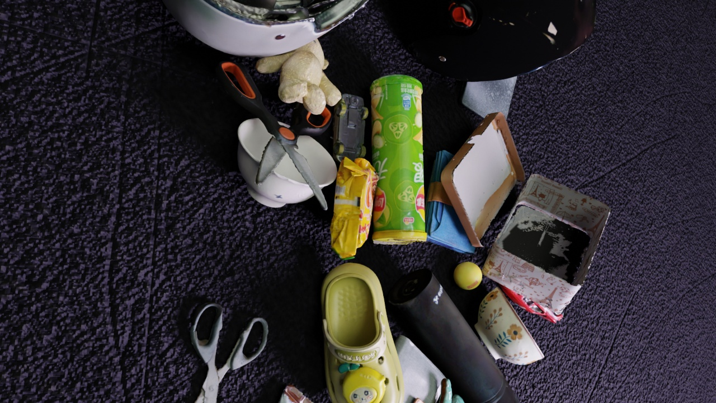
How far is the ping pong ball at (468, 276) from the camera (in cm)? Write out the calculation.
Edge pixels: (453, 276), (482, 276)
Physical span ≈ 4.3 cm
Apparent span = 482 − 453 = 29 px
Focal length ≈ 510 px
Depth = focal length × physical span ÷ apparent span = 510 × 4.3 ÷ 29 = 75.6 cm
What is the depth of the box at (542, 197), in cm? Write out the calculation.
Edge pixels: (451, 159), (585, 277)
Physical span ≈ 26.4 cm
Apparent span = √((585 − 451)² + (277 − 159)²) = 179 px
Depth = focal length × physical span ÷ apparent span = 510 × 26.4 ÷ 179 = 75.2 cm
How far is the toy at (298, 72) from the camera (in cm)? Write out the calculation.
Edge pixels: (291, 51), (317, 114)
Physical span ≈ 7.8 cm
Apparent span = √((317 − 291)² + (114 − 51)²) = 68 px
Depth = focal length × physical span ÷ apparent span = 510 × 7.8 ÷ 68 = 58.5 cm
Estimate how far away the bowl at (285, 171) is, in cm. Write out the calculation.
Edge pixels: (238, 166), (336, 166)
Physical span ≈ 11.0 cm
Apparent span = 336 − 238 = 98 px
Depth = focal length × physical span ÷ apparent span = 510 × 11.0 ÷ 98 = 57.2 cm
